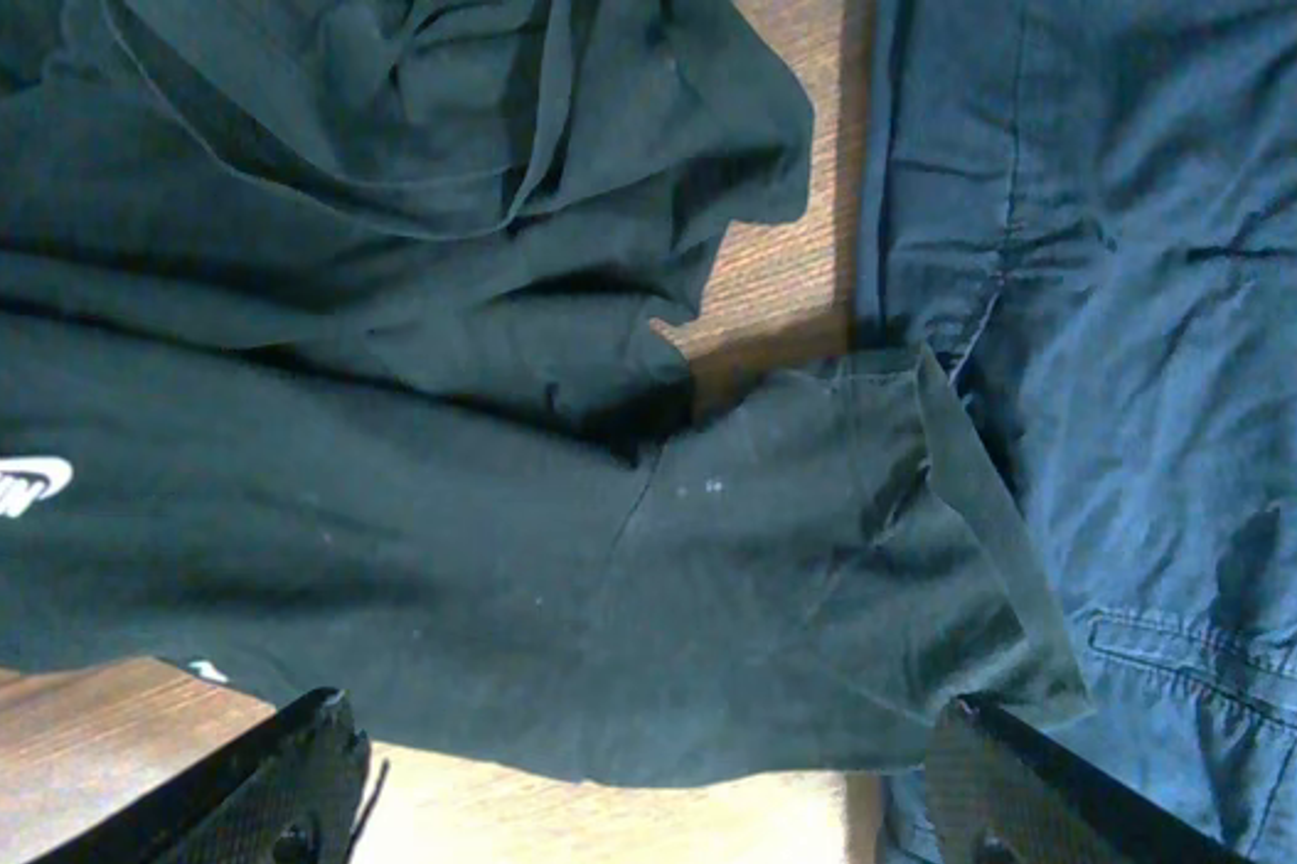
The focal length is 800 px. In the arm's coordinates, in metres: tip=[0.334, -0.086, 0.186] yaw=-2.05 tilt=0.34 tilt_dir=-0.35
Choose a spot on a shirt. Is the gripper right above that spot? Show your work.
Shirt: at (429, 567)
Where the gripper would land: (669, 499)
Error right in the picture: about -0.089 m
Error up in the picture: about -0.030 m
Picture right, in the arm's axes = (cos(yaw), sin(yaw)) = (cos(-2.05), sin(-2.05)) = (-0.461, -0.887)
Picture up, in the arm's axes = (-sin(yaw), cos(yaw)) = (0.887, -0.461)
Move = error right * picture right + error up * picture up = -0.089 * (-0.461, -0.887) + (-0.030) * (0.887, -0.461) = (0.014, 0.093) m
Goal = tip + move = (0.334, -0.086) + (0.014, 0.093) = (0.348, 0.007) m
Distance to move = sqrt(0.014^2 + 0.093^2) = 0.094 m
Lined up (within 0.02 m)? 0.094 >= 0.02, so no
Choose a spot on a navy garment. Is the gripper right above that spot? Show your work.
Navy garment: at (1194, 370)
Where the gripper would land: (669, 499)
Error right in the picture: about 0.173 m
Error up in the picture: about 0.045 m
Picture right, in the arm's axes = (cos(yaw), sin(yaw)) = (cos(-2.05), sin(-2.05)) = (-0.461, -0.887)
Picture up, in the arm's axes = (-sin(yaw), cos(yaw)) = (0.887, -0.461)
Move = error right * picture right + error up * picture up = 0.173 * (-0.461, -0.887) + 0.045 * (0.887, -0.461) = (-0.040, -0.174) m
Goal = tip + move = (0.334, -0.086) + (-0.040, -0.174) = (0.294, -0.260) m
Distance to move = sqrt((-0.040)^2 + (-0.174)^2) = 0.179 m
Lined up (within 0.02 m)? 0.179 >= 0.02, so no
